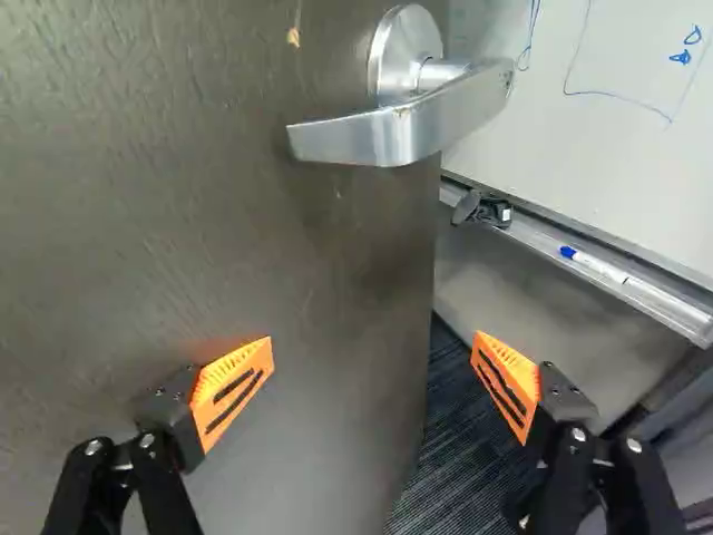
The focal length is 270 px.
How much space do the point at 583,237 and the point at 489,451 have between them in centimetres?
72.6

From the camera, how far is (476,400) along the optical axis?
0.980 meters

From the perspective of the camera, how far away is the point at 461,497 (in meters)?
0.782

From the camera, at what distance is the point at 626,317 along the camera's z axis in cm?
62.1

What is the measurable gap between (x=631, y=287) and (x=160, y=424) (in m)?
0.651

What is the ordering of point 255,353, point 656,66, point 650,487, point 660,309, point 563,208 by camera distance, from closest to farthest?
point 650,487 → point 255,353 → point 656,66 → point 660,309 → point 563,208

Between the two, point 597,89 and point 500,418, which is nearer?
point 597,89

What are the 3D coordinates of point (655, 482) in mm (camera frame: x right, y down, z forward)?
(98, 69, 85)

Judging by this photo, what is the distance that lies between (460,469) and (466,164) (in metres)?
0.925

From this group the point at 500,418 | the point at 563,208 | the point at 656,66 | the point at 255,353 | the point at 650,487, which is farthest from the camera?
the point at 500,418

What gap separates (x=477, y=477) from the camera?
2.670 ft

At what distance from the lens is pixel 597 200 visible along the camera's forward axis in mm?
484

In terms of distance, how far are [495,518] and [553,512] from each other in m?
0.955

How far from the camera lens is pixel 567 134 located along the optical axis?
48.8cm

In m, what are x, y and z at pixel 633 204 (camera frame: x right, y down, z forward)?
(0.452, -0.126, 0.439)

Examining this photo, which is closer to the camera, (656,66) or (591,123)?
(656,66)

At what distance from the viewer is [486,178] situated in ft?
2.245

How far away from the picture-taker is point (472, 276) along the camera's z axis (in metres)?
1.062

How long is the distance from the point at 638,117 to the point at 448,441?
95.3 cm

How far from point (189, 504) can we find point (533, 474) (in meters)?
1.053

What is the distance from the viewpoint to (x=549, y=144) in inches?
20.54

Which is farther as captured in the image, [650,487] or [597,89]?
[597,89]

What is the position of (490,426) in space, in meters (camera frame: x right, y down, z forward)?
(0.429, 0.510, 0.912)
